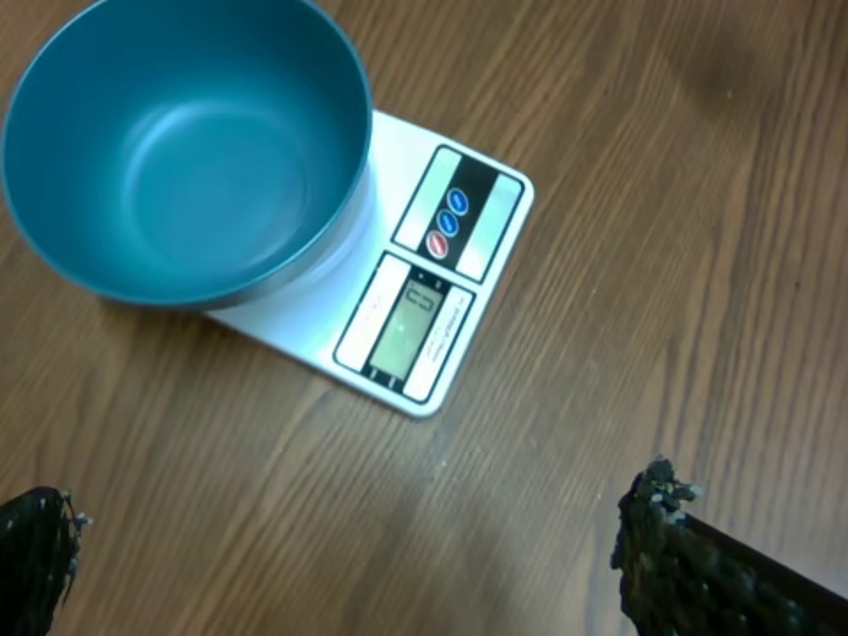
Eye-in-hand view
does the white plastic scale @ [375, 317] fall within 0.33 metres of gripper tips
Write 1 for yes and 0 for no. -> 1
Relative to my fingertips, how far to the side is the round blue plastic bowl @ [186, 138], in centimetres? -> Approximately 9.2 centimetres left.
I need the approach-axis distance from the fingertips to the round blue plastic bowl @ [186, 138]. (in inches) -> 10.2 inches more.
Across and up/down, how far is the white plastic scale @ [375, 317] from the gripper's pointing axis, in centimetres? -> The gripper should go 1.3 centimetres right and 6.2 centimetres down.
